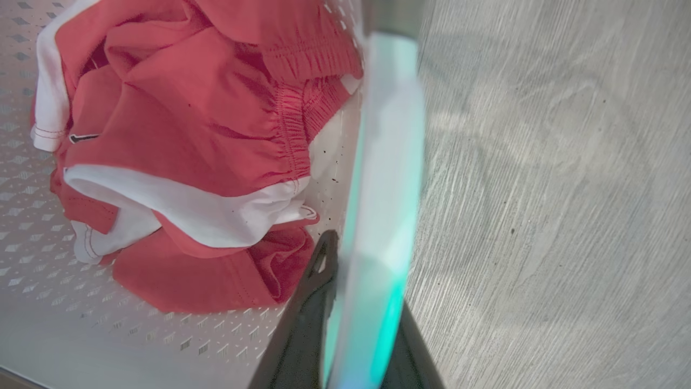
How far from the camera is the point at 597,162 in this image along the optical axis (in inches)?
7.05

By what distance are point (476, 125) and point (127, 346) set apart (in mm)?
264

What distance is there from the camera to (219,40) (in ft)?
0.47

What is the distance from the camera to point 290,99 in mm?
156

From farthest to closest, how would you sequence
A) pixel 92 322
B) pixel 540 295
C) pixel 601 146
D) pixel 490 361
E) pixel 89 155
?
pixel 490 361
pixel 540 295
pixel 601 146
pixel 92 322
pixel 89 155

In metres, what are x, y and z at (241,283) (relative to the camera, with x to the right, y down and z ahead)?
(-0.064, 0.057, 0.165)

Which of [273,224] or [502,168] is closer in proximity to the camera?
[273,224]

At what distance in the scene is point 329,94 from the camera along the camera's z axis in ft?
0.52

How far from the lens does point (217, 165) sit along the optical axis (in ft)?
0.51

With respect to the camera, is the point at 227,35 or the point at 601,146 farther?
the point at 601,146

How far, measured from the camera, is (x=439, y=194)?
0.21 metres

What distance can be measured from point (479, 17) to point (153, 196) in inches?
8.87

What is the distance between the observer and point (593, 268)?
7.67 inches

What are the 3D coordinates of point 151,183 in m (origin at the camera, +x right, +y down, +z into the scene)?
(-0.097, -0.004, 0.133)

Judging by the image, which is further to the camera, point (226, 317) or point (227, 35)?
point (226, 317)

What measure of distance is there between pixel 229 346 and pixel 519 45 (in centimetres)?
26.8

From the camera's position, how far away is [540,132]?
0.18 meters

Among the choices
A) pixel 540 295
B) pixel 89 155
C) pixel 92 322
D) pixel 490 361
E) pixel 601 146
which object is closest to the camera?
pixel 89 155

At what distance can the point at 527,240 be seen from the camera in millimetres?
201

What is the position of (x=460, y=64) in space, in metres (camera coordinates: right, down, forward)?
(0.081, -0.089, 0.184)

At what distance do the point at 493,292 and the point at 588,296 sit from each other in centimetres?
7.0

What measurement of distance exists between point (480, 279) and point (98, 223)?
283mm

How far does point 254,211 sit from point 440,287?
0.546 feet
